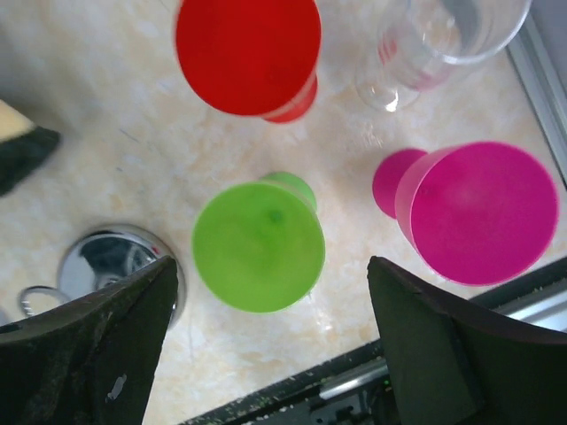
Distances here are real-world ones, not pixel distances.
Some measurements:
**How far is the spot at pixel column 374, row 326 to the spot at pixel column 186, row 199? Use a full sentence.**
The spot at pixel column 374, row 326 and the spot at pixel column 186, row 199 are 253 millimetres apart.

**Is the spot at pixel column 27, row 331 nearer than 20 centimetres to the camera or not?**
yes

